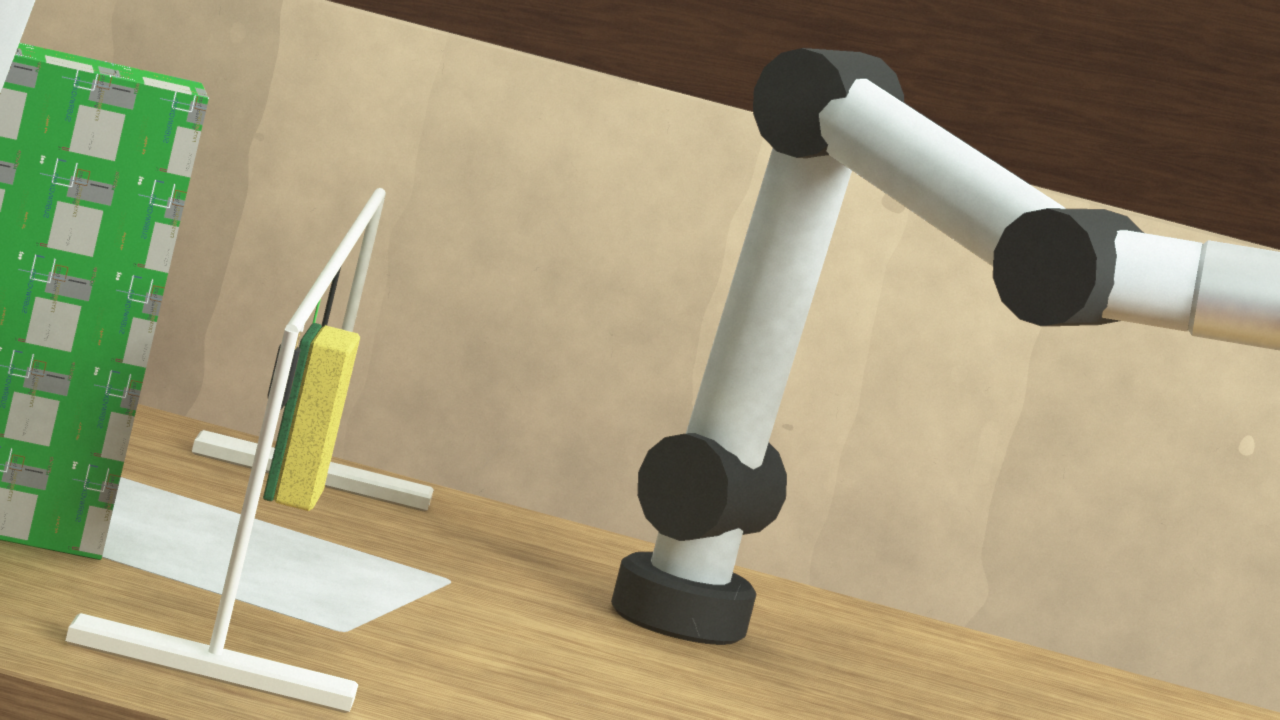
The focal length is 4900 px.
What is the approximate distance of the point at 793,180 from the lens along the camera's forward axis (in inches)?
118.52

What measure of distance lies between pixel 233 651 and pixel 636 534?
2.877ft

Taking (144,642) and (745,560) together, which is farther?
(745,560)

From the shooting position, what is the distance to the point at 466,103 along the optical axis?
3.521 meters

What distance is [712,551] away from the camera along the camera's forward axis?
305.8 centimetres

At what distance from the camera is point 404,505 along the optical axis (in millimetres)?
3228

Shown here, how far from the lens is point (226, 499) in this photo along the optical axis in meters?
3.122

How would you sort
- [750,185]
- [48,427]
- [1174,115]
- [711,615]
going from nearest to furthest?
[48,427], [711,615], [750,185], [1174,115]

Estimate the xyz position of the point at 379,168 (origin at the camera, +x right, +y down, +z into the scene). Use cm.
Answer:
(-18.8, -13.8, 353.6)

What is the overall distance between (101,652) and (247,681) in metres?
0.082

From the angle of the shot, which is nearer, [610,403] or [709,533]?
[709,533]

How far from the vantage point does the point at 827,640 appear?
3.150m

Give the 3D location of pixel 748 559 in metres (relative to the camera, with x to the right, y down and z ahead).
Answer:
(0.079, 0.144, 3.542)

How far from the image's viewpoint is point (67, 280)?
2.841 m

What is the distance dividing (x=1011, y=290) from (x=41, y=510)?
582 mm

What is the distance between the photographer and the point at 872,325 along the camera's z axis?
350.6cm

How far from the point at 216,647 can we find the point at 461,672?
19.7 centimetres
